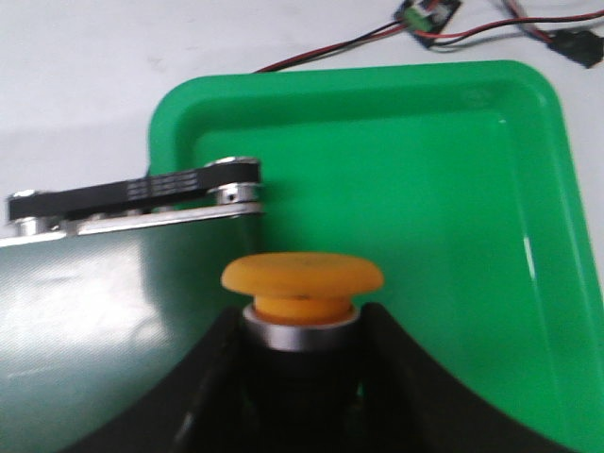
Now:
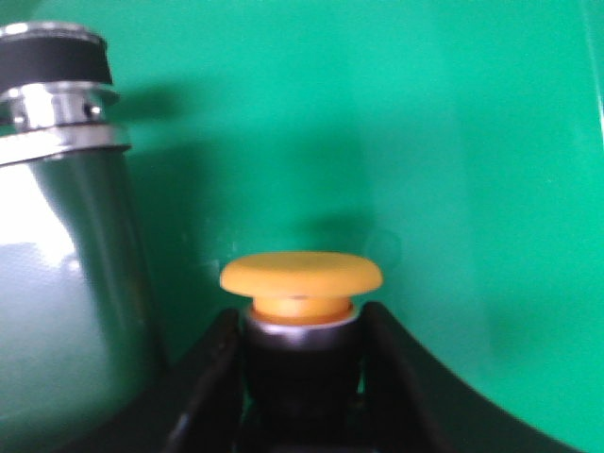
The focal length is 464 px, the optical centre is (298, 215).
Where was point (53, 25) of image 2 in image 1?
[242, 158]
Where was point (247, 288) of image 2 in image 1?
moved
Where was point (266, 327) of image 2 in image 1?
moved
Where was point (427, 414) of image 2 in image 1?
on the gripper
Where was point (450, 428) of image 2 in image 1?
on the gripper
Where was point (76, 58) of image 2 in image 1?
[248, 172]
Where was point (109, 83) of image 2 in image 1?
[257, 183]
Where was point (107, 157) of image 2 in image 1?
[256, 217]
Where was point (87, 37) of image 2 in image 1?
[252, 163]
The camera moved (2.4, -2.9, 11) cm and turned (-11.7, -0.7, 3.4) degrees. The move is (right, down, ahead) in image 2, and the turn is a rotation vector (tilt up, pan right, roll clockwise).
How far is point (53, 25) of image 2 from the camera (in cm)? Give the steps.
Same point in image 1: (242, 158)
Lens distortion: small
Corrected for the turn = (242, 158) rotated by (11.7, 0.7, -3.4) degrees = (239, 62)
Parallax in x = 239 - 53 = 186 px
Pixels from centre = 239 - 298 = -59 px
Depth = (focal length * move right - pixels from centre * move ahead) / parallax = (464 * 2.4 - (-59) * 11) / 186 = (1113.6 - (-649)) / 186 = 1762.6 / 186 = 9.5 cm
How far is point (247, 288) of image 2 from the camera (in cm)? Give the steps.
Same point in image 1: it moved, so can't triangulate
Depth by eye ≈ 10.3 cm
